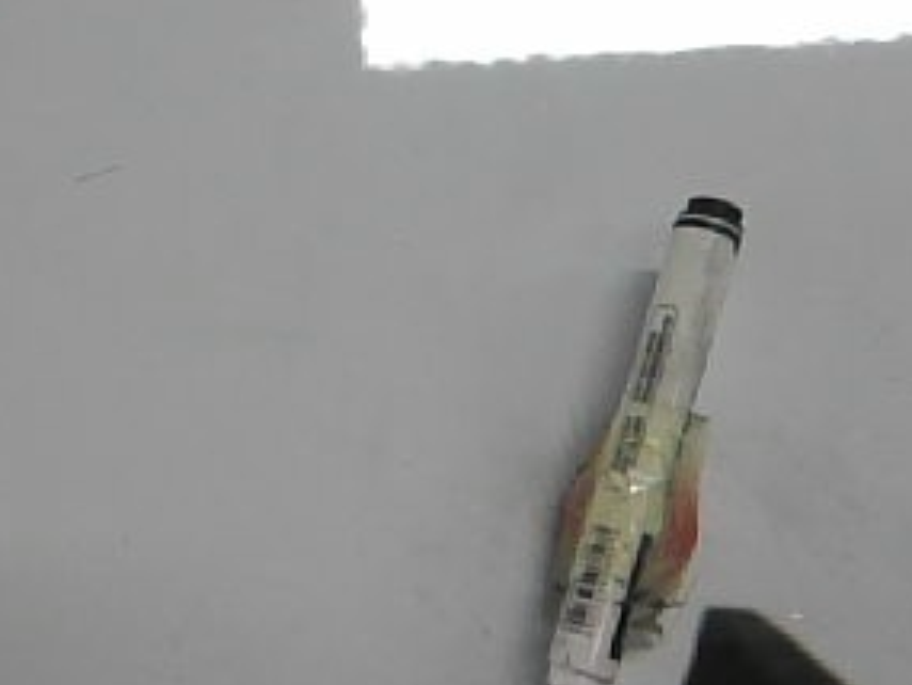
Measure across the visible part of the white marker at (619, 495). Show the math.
Actual size ≈ 2.6 cm
Edge pixels: (575, 488), (695, 507)
Size in pixels = √((695 - 575)² + (507 - 488)²) = 121 px
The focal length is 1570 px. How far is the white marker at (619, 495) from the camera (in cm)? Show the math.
Distance = focal length × actual size / size in pixels = 1570 × 2.6 / 121 = 33.7 cm
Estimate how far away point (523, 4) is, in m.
0.403
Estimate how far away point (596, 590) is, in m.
0.339
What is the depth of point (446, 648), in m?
0.360
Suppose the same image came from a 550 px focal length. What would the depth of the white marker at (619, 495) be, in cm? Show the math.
Distance = focal length × actual size / size in pixels = 550 × 2.6 / 121 = 11.8 cm
